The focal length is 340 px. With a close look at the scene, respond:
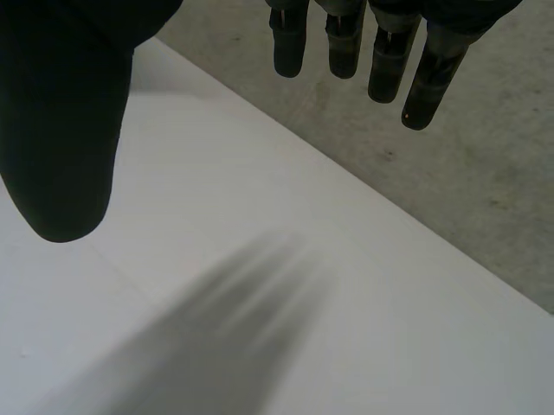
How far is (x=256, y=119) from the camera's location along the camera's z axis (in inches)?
27.08

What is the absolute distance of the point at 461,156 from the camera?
1.997ft

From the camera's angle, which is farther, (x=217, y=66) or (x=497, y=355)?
(x=217, y=66)

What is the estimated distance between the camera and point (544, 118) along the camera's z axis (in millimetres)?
540

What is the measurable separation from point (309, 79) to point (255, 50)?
142 mm

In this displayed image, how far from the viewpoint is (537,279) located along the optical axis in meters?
0.605

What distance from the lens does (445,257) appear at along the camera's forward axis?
595 mm

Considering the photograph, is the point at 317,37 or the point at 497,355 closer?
the point at 497,355

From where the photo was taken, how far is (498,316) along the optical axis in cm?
52.1

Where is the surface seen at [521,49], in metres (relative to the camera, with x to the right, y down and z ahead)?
(0.389, -0.244, 0.531)

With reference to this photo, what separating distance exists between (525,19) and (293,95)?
0.405m

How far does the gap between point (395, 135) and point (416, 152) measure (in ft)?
0.171

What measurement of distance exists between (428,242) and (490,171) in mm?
164

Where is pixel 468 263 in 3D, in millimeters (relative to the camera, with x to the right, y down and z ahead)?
(353, 106, 614)

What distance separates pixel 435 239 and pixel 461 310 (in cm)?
17.4

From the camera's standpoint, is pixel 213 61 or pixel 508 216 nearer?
pixel 508 216

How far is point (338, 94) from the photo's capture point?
682mm

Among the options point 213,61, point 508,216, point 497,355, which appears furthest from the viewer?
point 213,61

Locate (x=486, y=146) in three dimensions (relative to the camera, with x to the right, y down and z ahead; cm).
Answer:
(37.0, -10.1, 58.7)

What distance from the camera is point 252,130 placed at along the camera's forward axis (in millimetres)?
633

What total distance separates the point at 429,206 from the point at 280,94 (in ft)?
1.257

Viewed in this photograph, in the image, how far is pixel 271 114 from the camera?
761mm

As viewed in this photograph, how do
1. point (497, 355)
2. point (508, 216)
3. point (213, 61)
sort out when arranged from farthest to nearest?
point (213, 61) → point (508, 216) → point (497, 355)
